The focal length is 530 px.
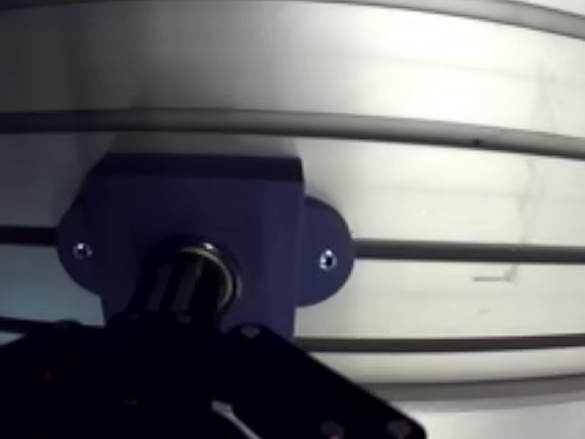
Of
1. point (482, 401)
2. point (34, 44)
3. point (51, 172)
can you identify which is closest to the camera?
point (34, 44)

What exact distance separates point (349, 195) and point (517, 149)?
7.2 cm

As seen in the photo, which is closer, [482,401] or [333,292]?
[333,292]

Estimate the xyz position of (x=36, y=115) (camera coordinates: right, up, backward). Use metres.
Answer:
(-0.101, 0.042, -0.186)

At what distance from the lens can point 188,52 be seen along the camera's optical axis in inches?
6.89

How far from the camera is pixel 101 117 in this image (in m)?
0.187

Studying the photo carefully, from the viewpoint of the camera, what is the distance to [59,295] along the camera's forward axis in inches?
8.53

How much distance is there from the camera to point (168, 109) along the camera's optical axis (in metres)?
0.186

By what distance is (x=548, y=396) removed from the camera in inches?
9.53

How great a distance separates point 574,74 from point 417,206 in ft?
0.279

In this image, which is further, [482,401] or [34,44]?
[482,401]

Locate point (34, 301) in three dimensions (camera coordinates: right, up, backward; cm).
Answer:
(-11.9, -3.8, -21.8)

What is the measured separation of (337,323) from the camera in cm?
22.6

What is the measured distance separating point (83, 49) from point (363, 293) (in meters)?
0.149

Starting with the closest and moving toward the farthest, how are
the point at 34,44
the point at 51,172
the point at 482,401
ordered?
1. the point at 34,44
2. the point at 51,172
3. the point at 482,401

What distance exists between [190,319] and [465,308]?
0.142 m

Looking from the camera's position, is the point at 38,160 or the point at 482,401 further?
the point at 482,401

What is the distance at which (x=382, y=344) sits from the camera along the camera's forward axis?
0.778 ft

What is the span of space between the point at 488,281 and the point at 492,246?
0.65 inches

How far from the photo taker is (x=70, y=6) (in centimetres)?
16.5

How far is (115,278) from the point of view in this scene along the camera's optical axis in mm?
184

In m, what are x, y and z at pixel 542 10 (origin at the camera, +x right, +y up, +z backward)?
(0.096, 0.081, -0.173)

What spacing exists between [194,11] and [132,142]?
54 millimetres
